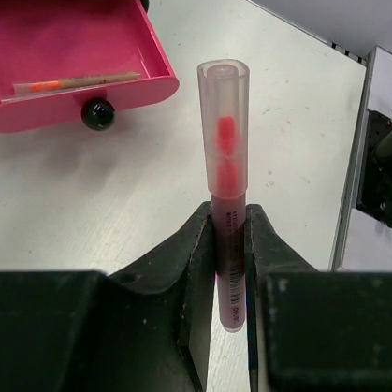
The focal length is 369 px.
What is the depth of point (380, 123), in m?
0.59
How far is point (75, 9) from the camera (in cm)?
38.9
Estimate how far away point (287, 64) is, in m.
0.61
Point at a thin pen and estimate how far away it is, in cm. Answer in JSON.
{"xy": [75, 83], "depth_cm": 35.1}
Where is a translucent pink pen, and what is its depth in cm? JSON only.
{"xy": [223, 168], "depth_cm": 10.2}
